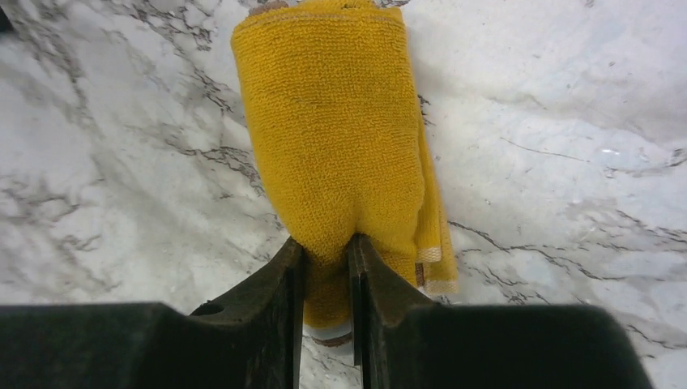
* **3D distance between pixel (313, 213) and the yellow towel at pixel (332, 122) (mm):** 31
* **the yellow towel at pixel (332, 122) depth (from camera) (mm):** 113
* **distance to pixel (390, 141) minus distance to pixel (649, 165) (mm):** -26
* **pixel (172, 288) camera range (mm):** 203
